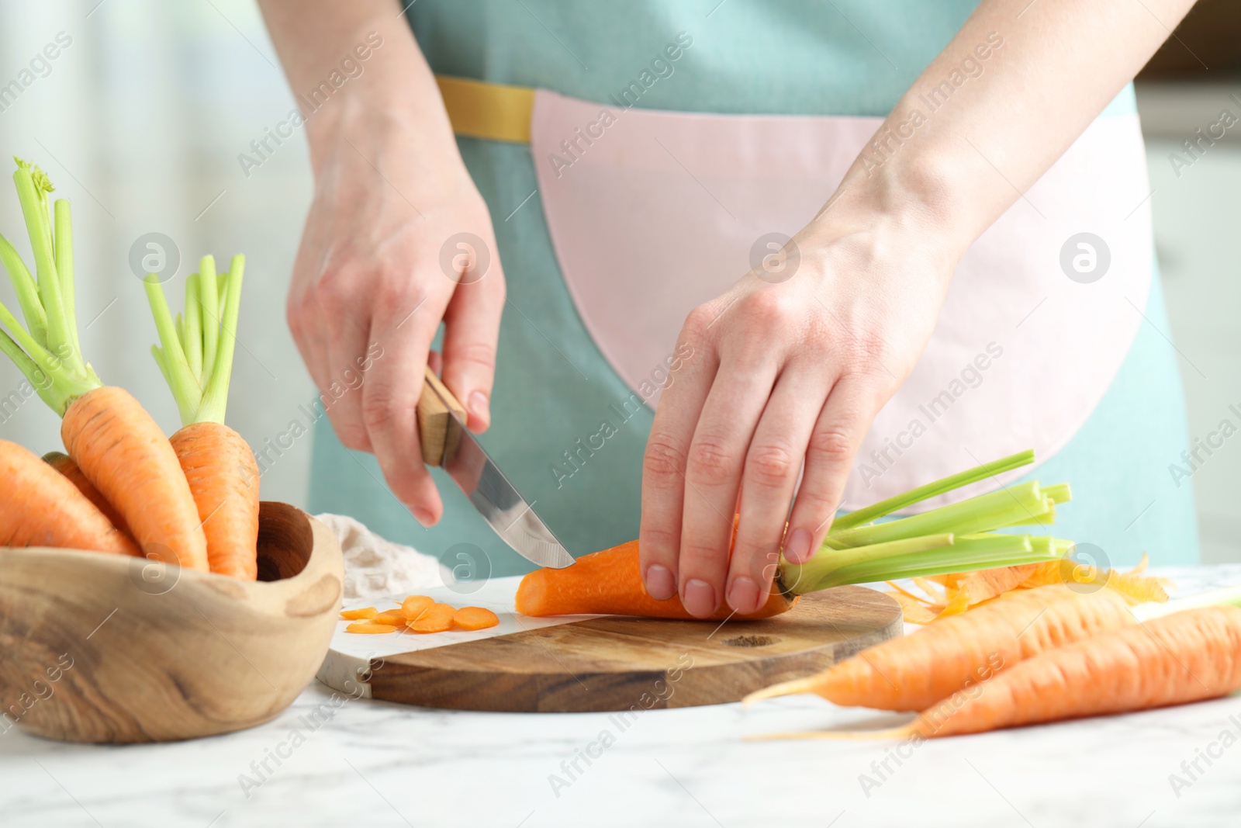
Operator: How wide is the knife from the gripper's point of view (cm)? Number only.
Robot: 1.7
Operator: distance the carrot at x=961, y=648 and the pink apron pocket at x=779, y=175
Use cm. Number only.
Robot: 30.4
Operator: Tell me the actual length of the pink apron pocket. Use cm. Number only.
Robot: 30.2
